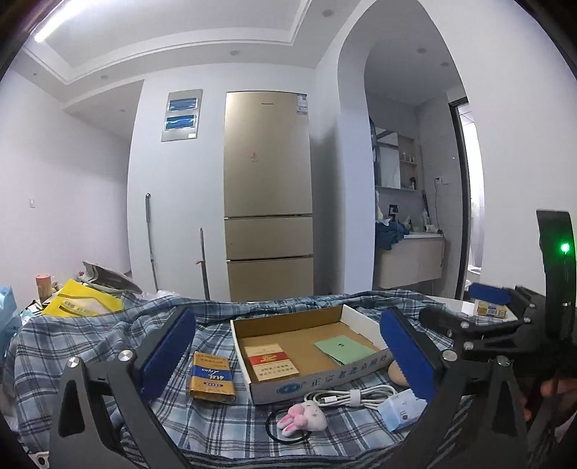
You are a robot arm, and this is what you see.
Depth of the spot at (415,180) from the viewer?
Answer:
203.0 centimetres
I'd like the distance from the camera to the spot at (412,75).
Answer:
140.2 centimetres
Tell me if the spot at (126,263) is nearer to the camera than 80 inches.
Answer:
no
